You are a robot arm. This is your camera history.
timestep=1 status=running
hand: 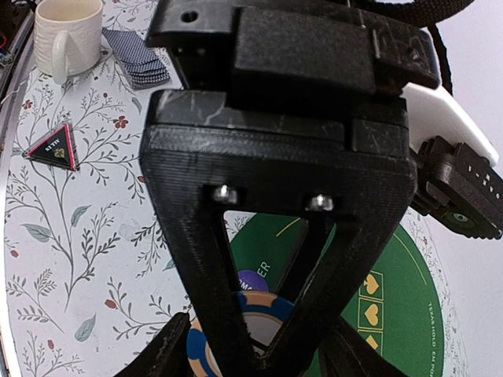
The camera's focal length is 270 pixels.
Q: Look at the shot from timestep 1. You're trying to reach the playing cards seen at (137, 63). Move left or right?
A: Left.
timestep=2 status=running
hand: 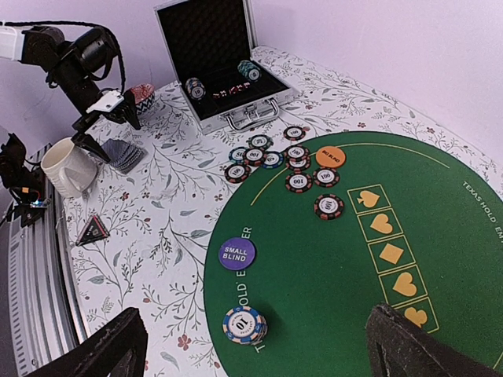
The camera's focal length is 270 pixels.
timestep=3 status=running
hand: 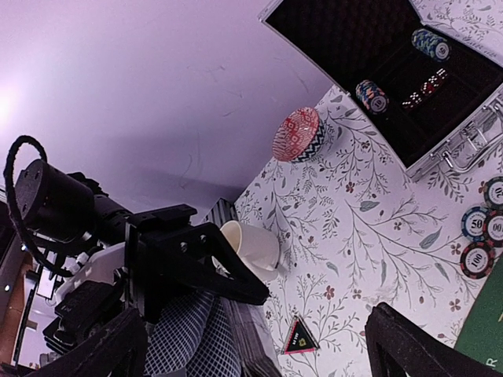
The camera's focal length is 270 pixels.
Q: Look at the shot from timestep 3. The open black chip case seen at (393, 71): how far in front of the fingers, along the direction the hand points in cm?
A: 35.9 centimetres.
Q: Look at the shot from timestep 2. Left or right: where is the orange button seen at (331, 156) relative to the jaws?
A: Right.
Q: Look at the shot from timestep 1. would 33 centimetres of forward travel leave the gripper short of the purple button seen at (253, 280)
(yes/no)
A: No.
